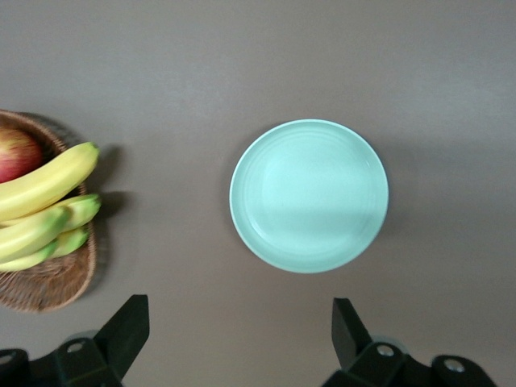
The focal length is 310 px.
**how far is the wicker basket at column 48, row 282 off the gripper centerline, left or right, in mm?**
left 302

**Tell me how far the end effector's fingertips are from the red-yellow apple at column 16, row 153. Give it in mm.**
353

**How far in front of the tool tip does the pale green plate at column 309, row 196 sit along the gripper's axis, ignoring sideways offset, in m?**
0.256

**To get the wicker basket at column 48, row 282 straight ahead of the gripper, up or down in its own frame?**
down

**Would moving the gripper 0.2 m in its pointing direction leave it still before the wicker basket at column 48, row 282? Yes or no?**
Yes.

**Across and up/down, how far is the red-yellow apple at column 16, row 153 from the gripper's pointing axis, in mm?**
left 273, then up 95

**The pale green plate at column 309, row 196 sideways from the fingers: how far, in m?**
right 0.074

